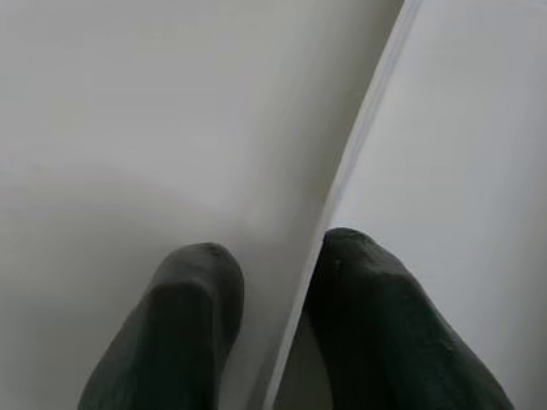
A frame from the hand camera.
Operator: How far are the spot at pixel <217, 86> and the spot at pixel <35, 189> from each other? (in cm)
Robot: 5.6 centimeters.
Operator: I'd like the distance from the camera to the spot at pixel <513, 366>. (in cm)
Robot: 9.9 centimeters.
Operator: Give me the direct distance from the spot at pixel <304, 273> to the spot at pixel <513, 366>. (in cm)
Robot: 4.1 centimeters.
